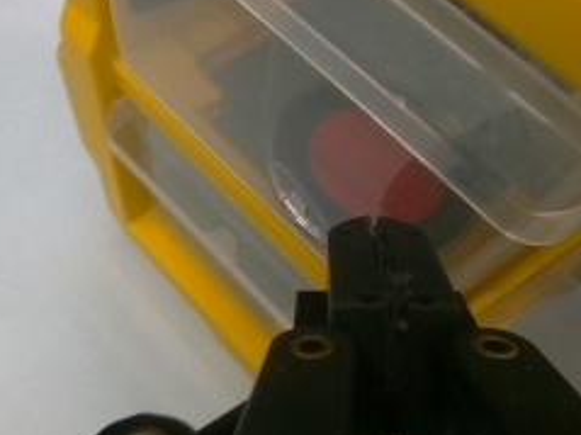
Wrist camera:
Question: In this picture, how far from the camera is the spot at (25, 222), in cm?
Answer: 25.8 centimeters.

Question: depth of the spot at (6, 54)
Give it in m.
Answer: 0.305 meters.

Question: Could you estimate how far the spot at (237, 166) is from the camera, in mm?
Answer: 146 millimeters.

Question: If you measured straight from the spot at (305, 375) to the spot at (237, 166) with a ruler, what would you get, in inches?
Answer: 3.4 inches.

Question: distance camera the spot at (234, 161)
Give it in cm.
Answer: 14.6 centimeters.

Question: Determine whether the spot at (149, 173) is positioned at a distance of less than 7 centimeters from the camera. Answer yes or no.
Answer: No.

